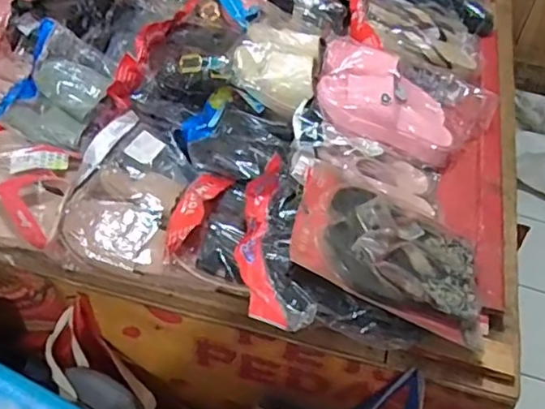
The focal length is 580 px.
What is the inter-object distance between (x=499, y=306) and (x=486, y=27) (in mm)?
718

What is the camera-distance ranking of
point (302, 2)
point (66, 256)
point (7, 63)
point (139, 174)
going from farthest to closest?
point (302, 2), point (7, 63), point (139, 174), point (66, 256)

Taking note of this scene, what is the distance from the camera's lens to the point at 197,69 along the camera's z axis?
0.996m

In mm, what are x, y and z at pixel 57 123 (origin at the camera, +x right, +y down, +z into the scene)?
(-342, -129, 931)

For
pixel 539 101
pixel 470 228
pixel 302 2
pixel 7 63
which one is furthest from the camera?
pixel 539 101

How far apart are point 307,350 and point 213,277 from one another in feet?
0.554

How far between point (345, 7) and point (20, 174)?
0.717 m

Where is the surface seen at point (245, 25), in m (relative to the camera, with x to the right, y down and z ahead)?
(-0.050, -0.328, 1.067)

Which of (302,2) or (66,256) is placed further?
(302,2)

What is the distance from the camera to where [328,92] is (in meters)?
0.974

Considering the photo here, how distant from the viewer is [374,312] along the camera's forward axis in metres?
0.727

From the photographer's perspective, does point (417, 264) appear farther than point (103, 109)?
No

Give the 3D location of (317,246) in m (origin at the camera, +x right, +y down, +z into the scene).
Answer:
(0.058, 0.054, 0.748)

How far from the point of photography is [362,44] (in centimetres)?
106.5

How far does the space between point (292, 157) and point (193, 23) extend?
37.1cm

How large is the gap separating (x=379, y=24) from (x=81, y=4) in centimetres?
56.7

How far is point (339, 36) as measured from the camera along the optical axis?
1.081 meters

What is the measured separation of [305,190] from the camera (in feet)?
2.641

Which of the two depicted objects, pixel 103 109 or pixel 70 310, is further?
pixel 103 109

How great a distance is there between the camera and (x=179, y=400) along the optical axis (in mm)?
918

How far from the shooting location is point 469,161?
1.026 metres

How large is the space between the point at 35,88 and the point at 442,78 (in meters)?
0.729

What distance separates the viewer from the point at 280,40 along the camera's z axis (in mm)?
1015
